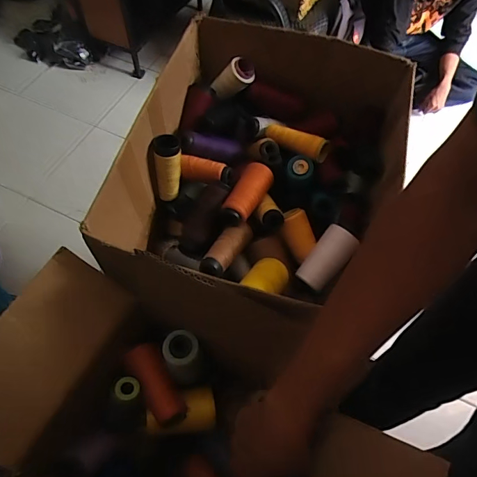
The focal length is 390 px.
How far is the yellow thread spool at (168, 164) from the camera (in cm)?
62.2
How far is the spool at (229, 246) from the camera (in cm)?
58.9
